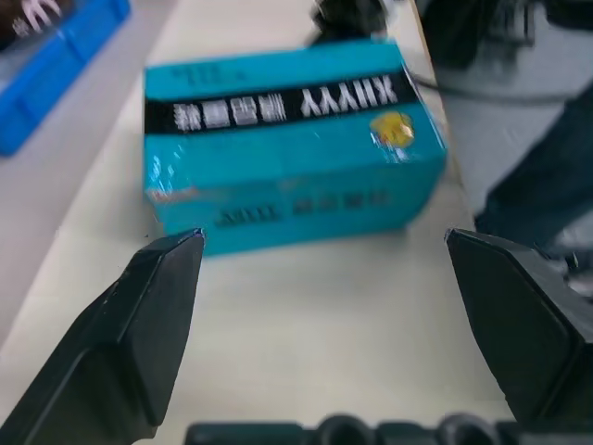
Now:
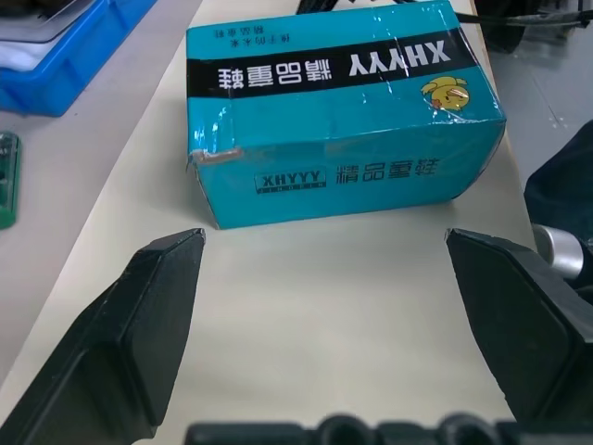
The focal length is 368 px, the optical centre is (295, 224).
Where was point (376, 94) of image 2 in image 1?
[327, 131]
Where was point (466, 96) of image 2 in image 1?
[411, 132]
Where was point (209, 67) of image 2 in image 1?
[166, 105]
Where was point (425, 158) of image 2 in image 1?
[376, 189]
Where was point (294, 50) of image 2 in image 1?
[249, 89]
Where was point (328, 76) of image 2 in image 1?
[282, 114]
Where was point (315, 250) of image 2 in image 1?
[275, 281]
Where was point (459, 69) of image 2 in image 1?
[404, 105]
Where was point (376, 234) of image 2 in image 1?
[334, 262]
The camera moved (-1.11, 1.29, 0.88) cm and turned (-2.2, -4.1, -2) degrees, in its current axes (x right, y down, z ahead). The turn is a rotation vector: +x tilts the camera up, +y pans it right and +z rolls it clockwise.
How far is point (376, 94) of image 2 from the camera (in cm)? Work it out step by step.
Match in image 1: (327, 131)
Lens distortion: small
Without the rotation = (327, 131) rotated by (2.2, 4.1, 2) degrees = (358, 117)
Disparity in y = 117 − 94 = 23 px
Pixels from centre = 117 − 224 = -107 px
Depth = (focal length × move down − pixels from centre × move ahead) ÷ disparity = (368 × 1.29 − (-107) × 0.88) ÷ 23 = (474.72 − (-94.16)) ÷ 23 = 568.88 ÷ 23 = 24.7 cm
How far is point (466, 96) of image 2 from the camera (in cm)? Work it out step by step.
Match in image 1: (411, 132)
Lens distortion: small
Without the rotation = (411, 132) rotated by (2.2, 4.1, 2) degrees = (446, 119)
Disparity in y = 119 − 96 = 23 px
Pixels from centre = 119 − 224 = -105 px
Depth = (focal length × move down − pixels from centre × move ahead) ÷ disparity = (368 × 1.29 − (-105) × 0.88) ÷ 23 = (474.72 − (-92.4)) ÷ 23 = 567.12 ÷ 23 = 24.7 cm
